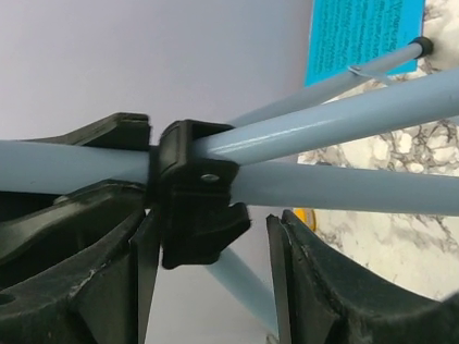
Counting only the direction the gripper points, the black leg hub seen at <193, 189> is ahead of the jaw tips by 0.008 meters.
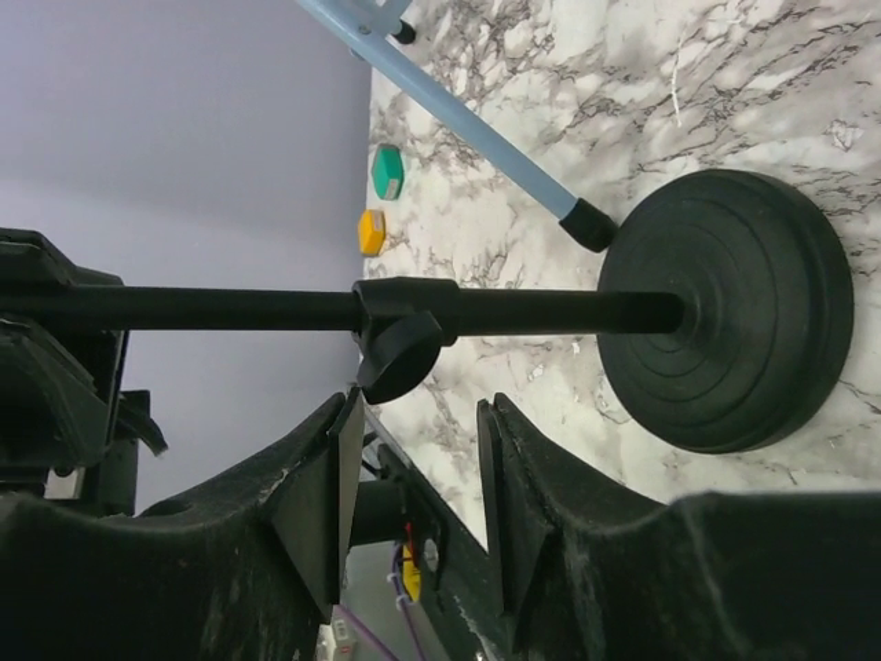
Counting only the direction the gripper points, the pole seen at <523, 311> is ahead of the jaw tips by 0.041 meters.
